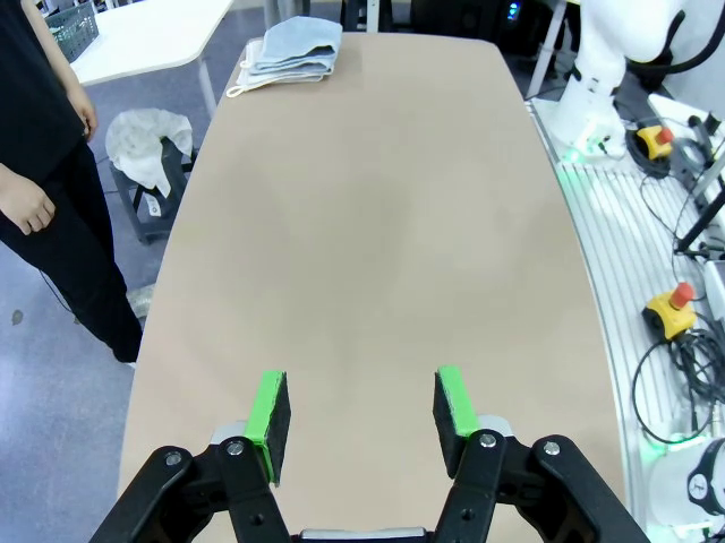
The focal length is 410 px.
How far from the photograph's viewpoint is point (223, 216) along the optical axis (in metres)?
0.570

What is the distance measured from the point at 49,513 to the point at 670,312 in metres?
1.961

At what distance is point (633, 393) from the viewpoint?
569mm

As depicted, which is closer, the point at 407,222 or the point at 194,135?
the point at 407,222

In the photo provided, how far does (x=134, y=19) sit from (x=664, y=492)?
5.914 feet

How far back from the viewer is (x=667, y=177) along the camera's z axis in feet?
2.763

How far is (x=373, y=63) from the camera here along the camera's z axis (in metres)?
0.782

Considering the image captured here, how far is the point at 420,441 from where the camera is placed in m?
0.419

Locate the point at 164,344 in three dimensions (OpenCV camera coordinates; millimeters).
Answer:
(-245, 81, 470)

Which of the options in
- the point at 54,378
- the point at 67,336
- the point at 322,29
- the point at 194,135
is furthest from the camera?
the point at 194,135

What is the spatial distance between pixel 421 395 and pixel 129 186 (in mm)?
1411

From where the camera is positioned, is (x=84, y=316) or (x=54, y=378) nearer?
(x=84, y=316)

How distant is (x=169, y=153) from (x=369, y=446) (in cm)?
130.0

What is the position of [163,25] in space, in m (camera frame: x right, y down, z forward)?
(-0.592, -0.765, 0.964)

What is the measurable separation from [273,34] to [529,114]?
1.810 ft

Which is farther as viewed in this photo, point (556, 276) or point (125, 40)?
point (125, 40)

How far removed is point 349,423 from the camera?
42.8cm

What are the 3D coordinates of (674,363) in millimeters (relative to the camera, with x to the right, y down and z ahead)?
(584, 157, 593)

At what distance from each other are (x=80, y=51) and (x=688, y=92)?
3.580 meters

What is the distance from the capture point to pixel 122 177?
132.4 centimetres

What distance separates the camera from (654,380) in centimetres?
58.0

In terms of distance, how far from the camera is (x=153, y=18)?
1.003 m

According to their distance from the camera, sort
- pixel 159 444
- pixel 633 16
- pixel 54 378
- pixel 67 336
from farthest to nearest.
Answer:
pixel 67 336 → pixel 54 378 → pixel 633 16 → pixel 159 444
